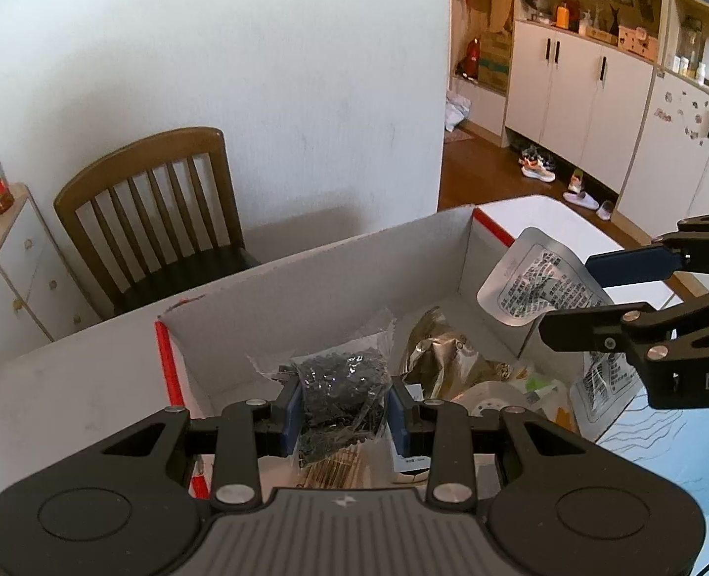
Tell me the distance from the camera to the spot at (507,286). Roughly is fine.
Answer:
About 7 inches from the camera.
I'm trying to tell which is farther from the camera, the spot at (237,109) or the spot at (173,465).
Answer:
I think the spot at (237,109).
Camera-to-spot at (524,48) range? Roughly is fine.
Answer:
The depth is 72 inches.
The spot at (234,69) — depth? Roughly is fine.
Answer:
Its depth is about 31 inches.
Is the spot at (518,16) more remote from the camera than the spot at (420,210)? Reply YES or NO.
Answer:
YES.
